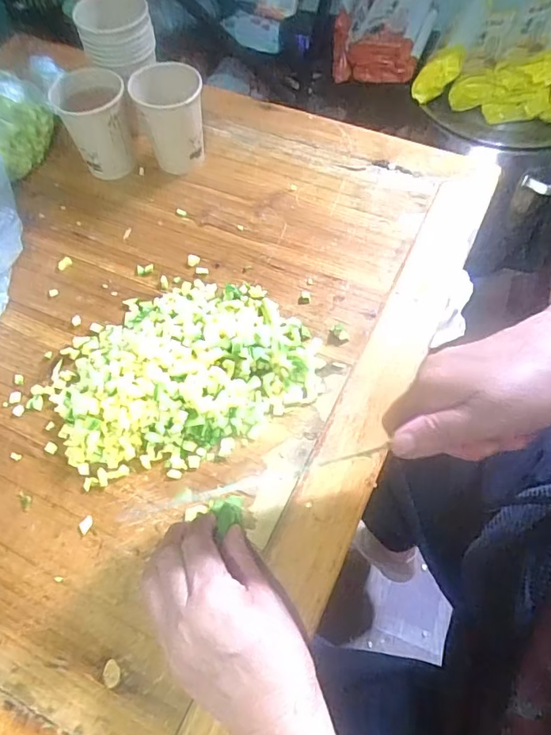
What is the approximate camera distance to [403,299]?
47.9 cm

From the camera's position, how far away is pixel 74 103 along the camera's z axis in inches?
21.06

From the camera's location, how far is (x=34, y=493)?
40.4 centimetres

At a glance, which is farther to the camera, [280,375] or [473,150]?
[473,150]

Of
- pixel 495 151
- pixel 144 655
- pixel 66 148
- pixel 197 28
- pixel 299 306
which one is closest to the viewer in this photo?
pixel 144 655

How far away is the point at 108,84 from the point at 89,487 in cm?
40.8

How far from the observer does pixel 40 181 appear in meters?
0.57

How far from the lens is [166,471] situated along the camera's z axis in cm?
40.6

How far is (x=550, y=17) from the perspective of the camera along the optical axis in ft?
3.38

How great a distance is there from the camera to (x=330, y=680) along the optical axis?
443 mm

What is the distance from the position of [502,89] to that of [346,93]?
354mm

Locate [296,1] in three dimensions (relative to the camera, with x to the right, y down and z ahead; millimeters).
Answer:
(49, -855, 1212)

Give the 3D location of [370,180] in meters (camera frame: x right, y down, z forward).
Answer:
(0.104, -0.204, 0.564)

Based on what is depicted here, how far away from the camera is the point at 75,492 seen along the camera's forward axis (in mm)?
402

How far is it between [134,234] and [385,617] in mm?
798

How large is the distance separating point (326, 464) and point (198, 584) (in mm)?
141

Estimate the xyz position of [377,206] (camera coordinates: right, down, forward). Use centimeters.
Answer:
(10.7, -16.9, 54.5)

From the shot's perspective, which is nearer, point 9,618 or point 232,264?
point 9,618

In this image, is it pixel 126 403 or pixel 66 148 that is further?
pixel 66 148

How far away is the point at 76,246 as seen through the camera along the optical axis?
1.738ft

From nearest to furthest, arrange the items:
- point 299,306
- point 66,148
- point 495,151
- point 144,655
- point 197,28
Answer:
1. point 144,655
2. point 299,306
3. point 66,148
4. point 495,151
5. point 197,28

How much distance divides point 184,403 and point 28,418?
0.465 feet

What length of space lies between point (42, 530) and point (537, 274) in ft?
4.35
